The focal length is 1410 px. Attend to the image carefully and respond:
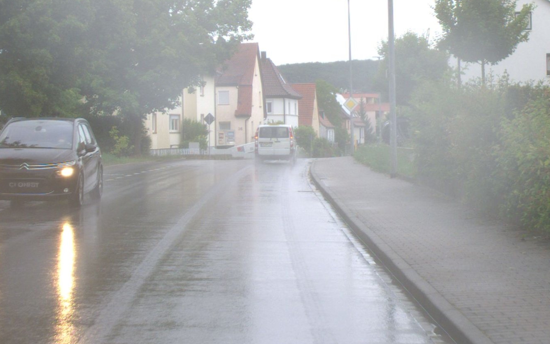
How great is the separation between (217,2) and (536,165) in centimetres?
5137

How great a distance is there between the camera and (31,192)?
83.3 feet

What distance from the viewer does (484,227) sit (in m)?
18.5

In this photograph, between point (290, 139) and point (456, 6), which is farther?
point (290, 139)

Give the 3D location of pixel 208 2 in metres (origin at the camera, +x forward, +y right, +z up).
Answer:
(68.65, -3.25, 8.20)

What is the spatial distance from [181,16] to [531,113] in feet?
171

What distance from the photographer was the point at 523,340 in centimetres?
920

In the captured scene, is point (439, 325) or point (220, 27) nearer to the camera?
point (439, 325)

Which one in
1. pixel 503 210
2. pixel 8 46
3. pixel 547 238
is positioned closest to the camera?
pixel 547 238

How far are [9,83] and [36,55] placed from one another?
2280mm

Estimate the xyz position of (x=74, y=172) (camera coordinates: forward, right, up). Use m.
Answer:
(25.44, -3.62, -0.02)

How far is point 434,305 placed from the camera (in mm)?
11658

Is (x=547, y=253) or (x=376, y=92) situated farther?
(x=376, y=92)

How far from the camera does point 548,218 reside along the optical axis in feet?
53.3

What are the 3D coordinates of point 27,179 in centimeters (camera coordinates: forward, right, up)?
(2509, -441, -12)

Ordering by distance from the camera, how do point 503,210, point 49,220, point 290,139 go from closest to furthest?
point 503,210 < point 49,220 < point 290,139

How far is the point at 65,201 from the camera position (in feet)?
86.2

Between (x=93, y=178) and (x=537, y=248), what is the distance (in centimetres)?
1195

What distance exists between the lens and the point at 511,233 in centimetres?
1752

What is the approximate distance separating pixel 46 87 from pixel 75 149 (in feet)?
32.5

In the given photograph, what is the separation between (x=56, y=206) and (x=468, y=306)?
15.2 m

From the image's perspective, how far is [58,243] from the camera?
25440mm

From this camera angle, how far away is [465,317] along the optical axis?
1059 centimetres
